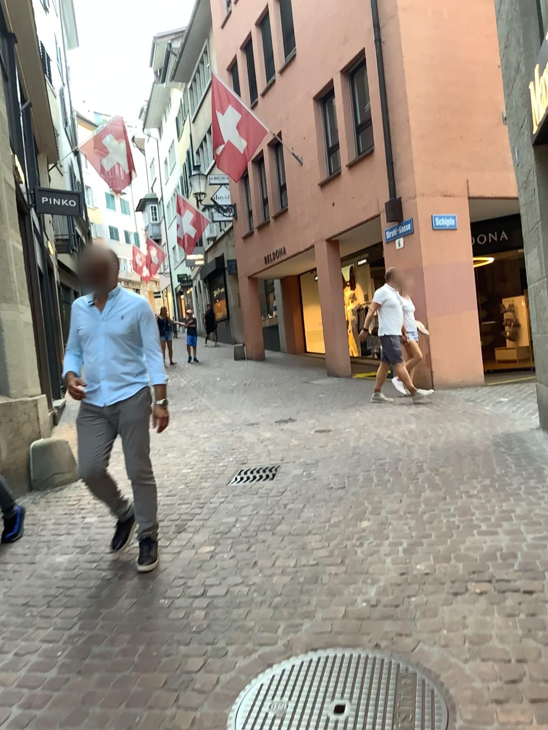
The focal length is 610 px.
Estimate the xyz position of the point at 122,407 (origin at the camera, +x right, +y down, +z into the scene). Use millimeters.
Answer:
(-845, 286, 3426)

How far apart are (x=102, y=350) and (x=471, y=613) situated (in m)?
2.27

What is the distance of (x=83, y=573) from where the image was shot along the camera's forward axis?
332cm

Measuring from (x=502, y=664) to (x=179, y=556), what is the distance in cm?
188

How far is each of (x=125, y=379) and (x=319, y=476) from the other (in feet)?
6.21

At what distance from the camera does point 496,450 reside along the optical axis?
189 inches

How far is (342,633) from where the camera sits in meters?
2.42

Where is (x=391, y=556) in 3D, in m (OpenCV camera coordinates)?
(0.60, 1.00, 3.07)

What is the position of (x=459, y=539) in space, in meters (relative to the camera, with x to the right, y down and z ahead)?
(0.97, 0.95, 3.16)

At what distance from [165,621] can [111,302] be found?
5.71 feet

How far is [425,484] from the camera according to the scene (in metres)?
4.14

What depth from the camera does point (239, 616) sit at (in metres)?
2.66

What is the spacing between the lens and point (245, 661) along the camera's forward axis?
2305 millimetres

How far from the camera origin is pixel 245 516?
13.0ft

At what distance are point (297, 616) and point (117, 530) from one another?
149cm

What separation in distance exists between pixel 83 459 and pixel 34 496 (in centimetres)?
155

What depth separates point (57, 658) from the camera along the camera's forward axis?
2502 millimetres

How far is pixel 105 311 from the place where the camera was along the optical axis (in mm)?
3461
